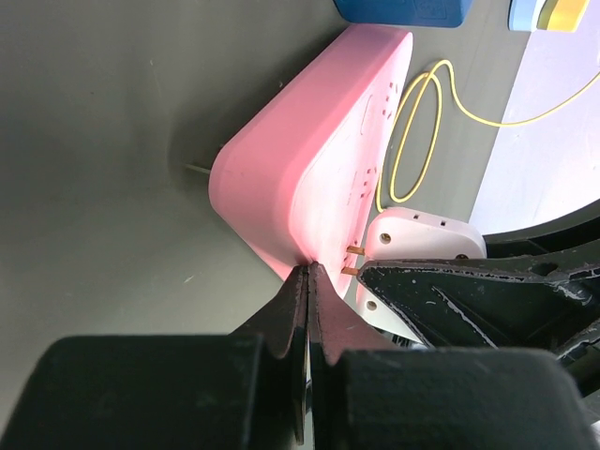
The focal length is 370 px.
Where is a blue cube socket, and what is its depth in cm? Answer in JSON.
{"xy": [415, 13], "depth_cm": 15.3}
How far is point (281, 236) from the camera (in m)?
0.12
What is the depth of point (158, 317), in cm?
14.5
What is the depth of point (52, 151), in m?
0.10
